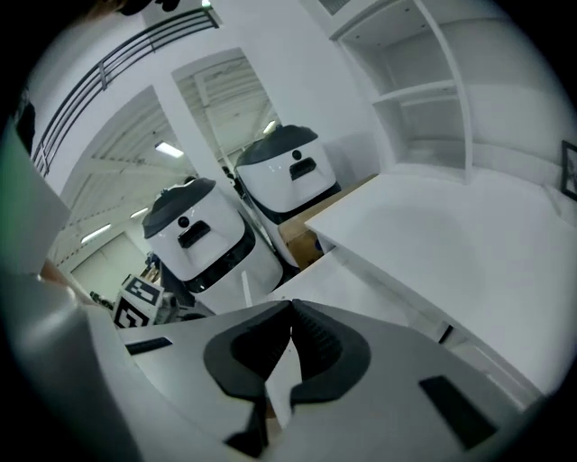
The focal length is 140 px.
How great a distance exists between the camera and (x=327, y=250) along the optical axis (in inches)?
17.45

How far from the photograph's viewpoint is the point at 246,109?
9.095ft

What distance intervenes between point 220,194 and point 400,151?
0.90 metres

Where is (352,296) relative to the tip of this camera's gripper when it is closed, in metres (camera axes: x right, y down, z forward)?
(0.197, 0.142, 0.264)

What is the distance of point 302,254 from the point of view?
568mm

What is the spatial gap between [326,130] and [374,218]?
0.91 m

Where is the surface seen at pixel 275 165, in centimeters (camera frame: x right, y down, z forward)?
(-7.3, -34.4, 65.4)

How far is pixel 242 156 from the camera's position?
28.40 inches

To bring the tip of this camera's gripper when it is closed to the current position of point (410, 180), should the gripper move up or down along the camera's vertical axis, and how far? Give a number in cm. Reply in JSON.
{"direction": "up", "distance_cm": 21.0}

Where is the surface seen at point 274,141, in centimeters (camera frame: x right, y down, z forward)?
(-7.8, -47.1, 62.2)

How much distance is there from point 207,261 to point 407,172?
0.97 m

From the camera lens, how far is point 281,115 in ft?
3.80

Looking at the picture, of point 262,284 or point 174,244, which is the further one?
point 262,284

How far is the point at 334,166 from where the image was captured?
1.02 metres

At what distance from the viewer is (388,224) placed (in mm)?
243

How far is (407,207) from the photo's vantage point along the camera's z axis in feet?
0.81

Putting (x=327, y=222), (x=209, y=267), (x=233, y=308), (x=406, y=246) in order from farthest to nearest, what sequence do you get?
(x=233, y=308) → (x=209, y=267) → (x=327, y=222) → (x=406, y=246)

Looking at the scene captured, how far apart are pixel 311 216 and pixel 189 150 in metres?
1.40

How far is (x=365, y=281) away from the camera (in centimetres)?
37.9

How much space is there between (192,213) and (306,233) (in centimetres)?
55.1

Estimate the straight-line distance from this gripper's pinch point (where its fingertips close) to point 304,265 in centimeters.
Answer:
51.7

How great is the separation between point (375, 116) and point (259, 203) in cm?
71.8

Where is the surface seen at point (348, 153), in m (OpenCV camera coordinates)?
(0.402, -0.538, 0.811)

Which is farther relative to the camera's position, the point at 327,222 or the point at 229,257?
the point at 229,257

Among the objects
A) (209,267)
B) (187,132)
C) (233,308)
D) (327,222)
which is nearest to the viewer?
(327,222)

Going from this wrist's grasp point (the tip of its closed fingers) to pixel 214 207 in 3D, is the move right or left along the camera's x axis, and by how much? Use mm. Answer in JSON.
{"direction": "left", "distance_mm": 390}

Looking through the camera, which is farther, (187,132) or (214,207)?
(187,132)
